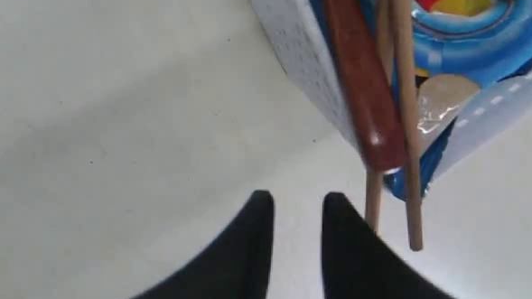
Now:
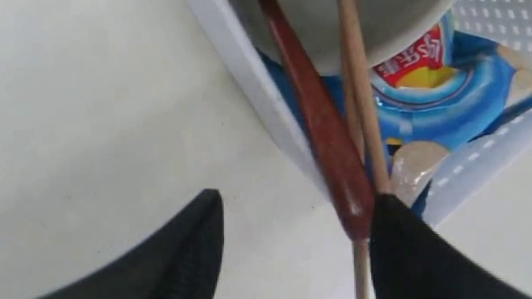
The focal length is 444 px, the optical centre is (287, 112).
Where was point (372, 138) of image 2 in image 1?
[405, 61]
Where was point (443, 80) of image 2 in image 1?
[481, 10]
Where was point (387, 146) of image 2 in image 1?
[414, 76]
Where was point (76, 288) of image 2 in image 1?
on the gripper
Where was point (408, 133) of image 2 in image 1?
[437, 64]
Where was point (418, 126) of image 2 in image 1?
[448, 57]
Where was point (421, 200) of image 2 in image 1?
[443, 138]
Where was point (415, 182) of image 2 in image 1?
[439, 118]
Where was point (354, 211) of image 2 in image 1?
[375, 141]
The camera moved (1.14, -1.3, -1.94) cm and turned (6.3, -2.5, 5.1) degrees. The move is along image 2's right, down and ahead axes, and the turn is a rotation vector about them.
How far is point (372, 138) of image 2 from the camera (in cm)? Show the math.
In image 1: (405, 61)
Lens distortion: small
Corrected for the turn = (405, 61) rotated by (-6.3, 2.5, -5.1) degrees = (422, 98)
Disparity in x = 422 - 372 = 50 px
Pixels from centre = 422 - 287 = 135 px
Depth = (focal length × move right - pixels from centre × move ahead) / disparity = (444 × 1.14 - 135 × (-1.94)) / 50 = (506.16 - (-261.9)) / 50 = 768.06 / 50 = 15.4 cm
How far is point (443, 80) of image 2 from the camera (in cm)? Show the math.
In image 1: (481, 10)
Lens distortion: small
Corrected for the turn = (481, 10) rotated by (-6.3, 2.5, -5.1) degrees = (492, 41)
Disparity in x = 492 - 443 = 49 px
Pixels from centre = 492 - 287 = 205 px
Depth = (focal length × move right - pixels from centre × move ahead) / disparity = (444 × 1.14 - 205 × (-1.94)) / 49 = (506.16 - (-397.7)) / 49 = 903.86 / 49 = 18.4 cm
